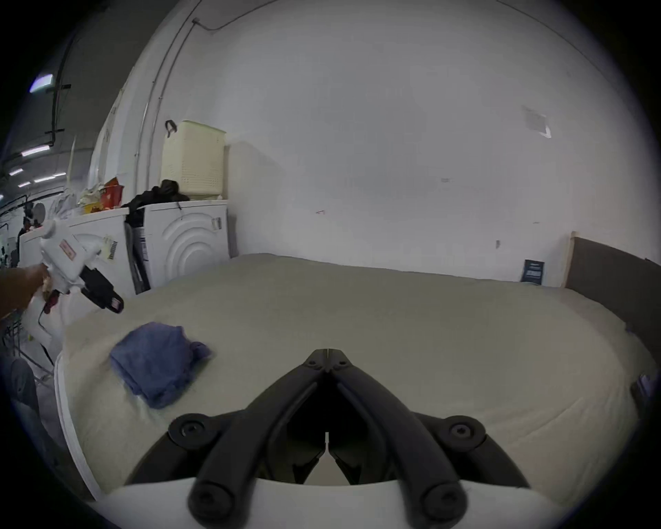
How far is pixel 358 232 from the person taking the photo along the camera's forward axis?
998mm

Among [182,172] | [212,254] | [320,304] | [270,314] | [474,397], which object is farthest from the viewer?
[212,254]

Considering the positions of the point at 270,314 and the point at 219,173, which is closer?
the point at 270,314

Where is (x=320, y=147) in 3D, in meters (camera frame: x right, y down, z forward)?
(-0.054, -0.634, 0.939)

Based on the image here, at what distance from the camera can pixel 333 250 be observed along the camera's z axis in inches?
41.91

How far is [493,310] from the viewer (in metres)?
0.48

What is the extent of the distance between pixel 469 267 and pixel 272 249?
3.733 feet

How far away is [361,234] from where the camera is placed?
3.270 feet

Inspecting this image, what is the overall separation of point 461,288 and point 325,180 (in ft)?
2.74

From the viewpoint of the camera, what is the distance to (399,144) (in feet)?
2.68

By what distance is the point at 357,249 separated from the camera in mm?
1022

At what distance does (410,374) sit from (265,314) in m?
0.37

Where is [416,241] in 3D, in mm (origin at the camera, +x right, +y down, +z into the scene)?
(430, -117, 915)

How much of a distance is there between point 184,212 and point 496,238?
5.271 ft

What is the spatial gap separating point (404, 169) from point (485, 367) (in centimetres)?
88.8

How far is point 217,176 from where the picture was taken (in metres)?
1.05

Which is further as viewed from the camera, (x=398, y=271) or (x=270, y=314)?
(x=398, y=271)

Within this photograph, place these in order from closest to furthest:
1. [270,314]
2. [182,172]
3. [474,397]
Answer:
1. [474,397]
2. [270,314]
3. [182,172]

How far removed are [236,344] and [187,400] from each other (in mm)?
163

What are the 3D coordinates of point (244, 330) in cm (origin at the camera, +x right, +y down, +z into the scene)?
(-19.6, 14.9, 40.4)

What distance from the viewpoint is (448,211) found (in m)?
0.83

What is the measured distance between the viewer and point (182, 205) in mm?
771
